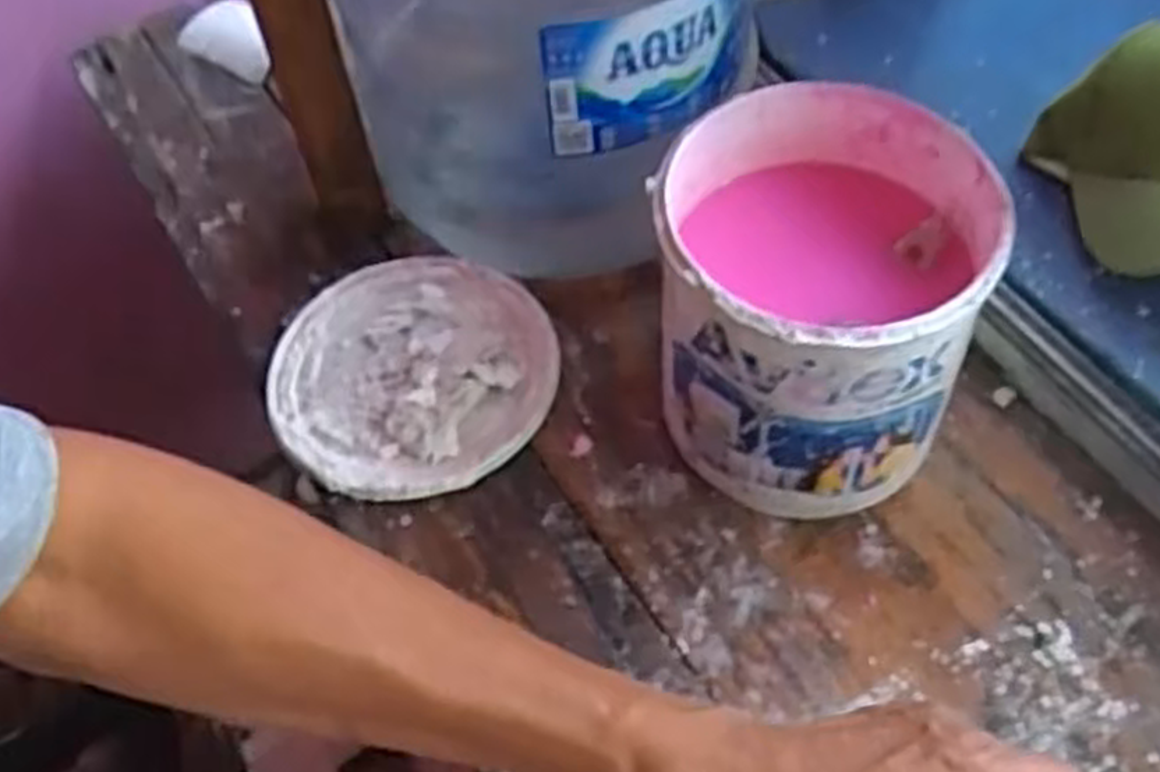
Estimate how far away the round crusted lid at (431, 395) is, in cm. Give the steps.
Opposite edges: (265, 379), (560, 379)
Actual size ≈ 19.1 cm
Size in the image = 560 − 265 = 295 px
Focal length ≈ 1120 px
Distance from the camera = focal length × actual size / size in the image = 1120 × 19.1 / 295 = 72.5 cm
